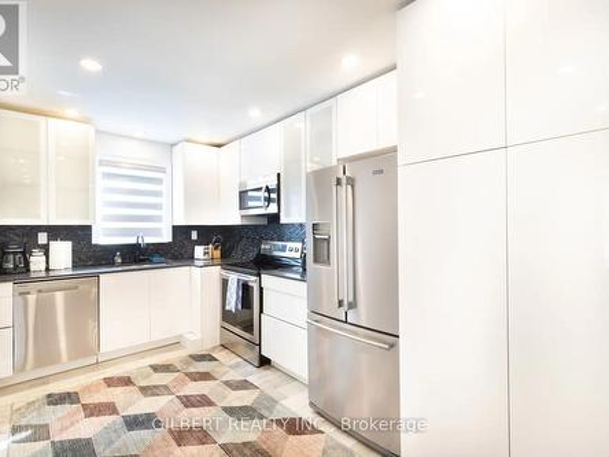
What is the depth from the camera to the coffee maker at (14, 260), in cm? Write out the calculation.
Edge pixels: (14, 244), (14, 273)
True span across the line of sight ≈ 28.8 cm
Span in the image = 273 - 244 = 29 px
Focal length ≈ 330 px
Depth = focal length · true span / span in the image = 330 · 28.8 / 29 = 327.7 cm
